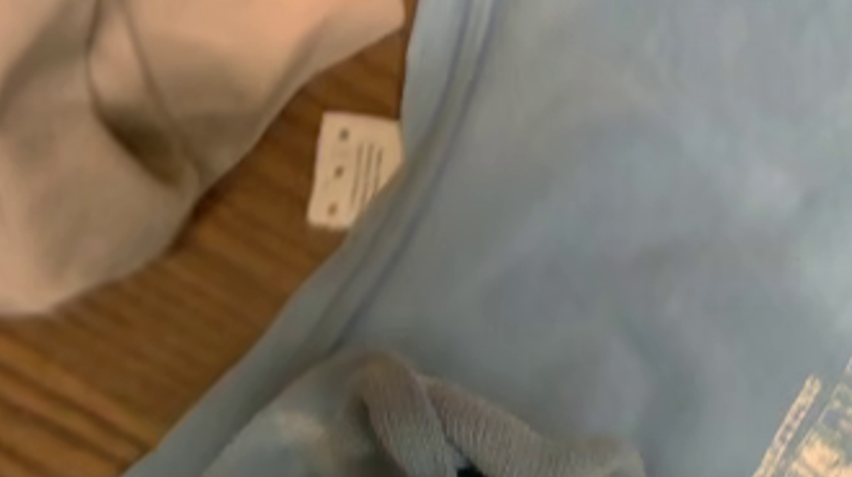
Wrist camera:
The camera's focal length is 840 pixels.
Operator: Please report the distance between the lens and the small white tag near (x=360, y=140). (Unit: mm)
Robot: It's roughly 196 mm from the lens.
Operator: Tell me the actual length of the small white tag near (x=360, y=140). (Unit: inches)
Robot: Approximately 1.0 in.
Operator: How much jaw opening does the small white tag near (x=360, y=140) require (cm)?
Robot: I'd estimate 1.7 cm.
